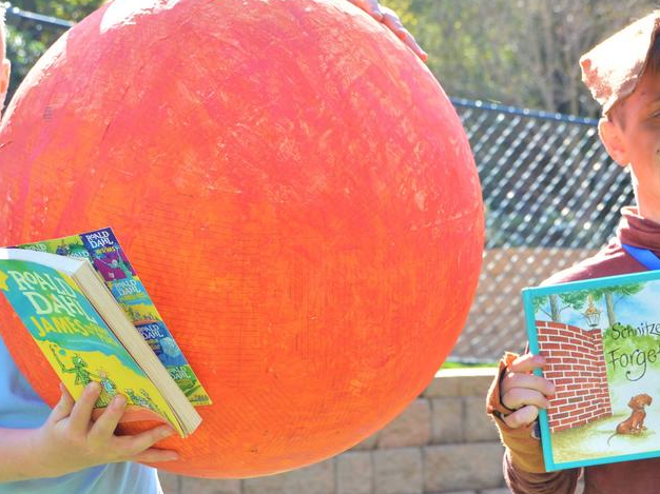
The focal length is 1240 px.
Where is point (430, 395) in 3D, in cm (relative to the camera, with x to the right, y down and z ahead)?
(49, 73, 609)

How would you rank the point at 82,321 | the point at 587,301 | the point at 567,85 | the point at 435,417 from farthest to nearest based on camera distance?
1. the point at 567,85
2. the point at 435,417
3. the point at 587,301
4. the point at 82,321

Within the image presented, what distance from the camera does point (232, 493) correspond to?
5.63 meters

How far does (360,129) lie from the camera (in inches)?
74.7

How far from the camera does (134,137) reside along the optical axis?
6.05 ft

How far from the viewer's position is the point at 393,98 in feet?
6.47

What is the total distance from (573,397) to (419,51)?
72 centimetres

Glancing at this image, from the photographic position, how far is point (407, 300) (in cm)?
193

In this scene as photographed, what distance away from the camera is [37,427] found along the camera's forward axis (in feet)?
7.21

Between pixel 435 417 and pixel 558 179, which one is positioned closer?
pixel 435 417

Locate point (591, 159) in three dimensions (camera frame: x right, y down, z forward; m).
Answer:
(1.79, -0.60, 8.41)

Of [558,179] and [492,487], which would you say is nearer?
[492,487]

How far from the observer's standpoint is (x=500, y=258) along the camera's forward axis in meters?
8.07

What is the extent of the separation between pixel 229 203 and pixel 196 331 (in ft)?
0.64

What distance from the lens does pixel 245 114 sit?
6.04 ft

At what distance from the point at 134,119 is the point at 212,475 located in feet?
2.20

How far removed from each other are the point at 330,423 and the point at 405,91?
21.8 inches

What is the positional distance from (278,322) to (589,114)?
11738 mm

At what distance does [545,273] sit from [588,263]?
5698 millimetres

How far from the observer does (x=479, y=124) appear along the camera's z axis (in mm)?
7312

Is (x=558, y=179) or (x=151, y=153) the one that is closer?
(x=151, y=153)

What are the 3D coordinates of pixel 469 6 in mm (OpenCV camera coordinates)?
(1618, -2785, 14269)

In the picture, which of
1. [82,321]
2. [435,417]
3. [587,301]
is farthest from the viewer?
[435,417]
